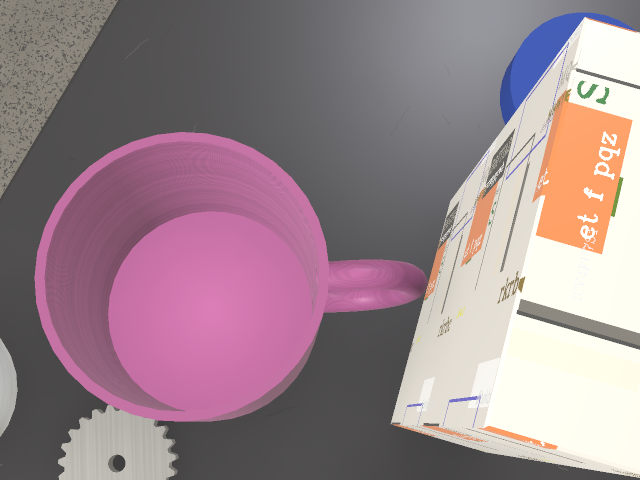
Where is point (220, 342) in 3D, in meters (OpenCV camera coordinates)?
(-0.040, 0.042, 0.365)

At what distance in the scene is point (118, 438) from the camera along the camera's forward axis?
1.151 ft

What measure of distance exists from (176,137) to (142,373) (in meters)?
0.12

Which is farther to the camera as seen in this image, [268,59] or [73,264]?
[268,59]

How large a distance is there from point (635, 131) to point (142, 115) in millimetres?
238

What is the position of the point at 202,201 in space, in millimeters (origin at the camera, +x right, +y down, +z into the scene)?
(-47, -15, 358)

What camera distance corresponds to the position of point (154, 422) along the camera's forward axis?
0.35m

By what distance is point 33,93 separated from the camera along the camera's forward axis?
104.4 centimetres

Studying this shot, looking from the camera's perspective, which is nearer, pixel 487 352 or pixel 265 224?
pixel 487 352

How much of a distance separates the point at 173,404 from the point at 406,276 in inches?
4.79

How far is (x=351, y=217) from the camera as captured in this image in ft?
1.25

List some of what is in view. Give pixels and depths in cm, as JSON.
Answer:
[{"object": "box", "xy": [543, 276], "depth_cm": 19.5}, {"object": "gear", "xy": [115, 440], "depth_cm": 35.1}]

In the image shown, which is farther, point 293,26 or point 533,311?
point 293,26

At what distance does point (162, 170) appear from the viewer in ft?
1.01

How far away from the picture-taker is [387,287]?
292 mm

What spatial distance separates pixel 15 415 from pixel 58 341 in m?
0.11

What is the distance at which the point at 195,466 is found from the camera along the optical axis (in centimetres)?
35.9

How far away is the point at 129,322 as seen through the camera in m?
0.36
